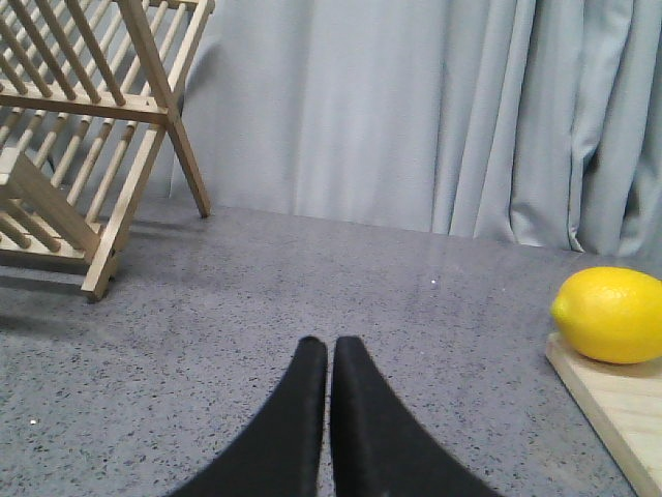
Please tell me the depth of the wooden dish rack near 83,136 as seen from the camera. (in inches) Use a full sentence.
From the lens, the wooden dish rack near 83,136 is about 19.4in away.

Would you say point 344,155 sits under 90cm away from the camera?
yes

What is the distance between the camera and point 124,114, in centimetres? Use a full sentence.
The estimated depth of point 124,114 from the camera is 47.4cm.

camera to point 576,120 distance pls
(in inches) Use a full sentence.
The distance between the lens and point 576,120 is 25.5in.

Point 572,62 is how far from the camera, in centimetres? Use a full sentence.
Point 572,62 is at a depth of 62.7cm.

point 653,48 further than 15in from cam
yes

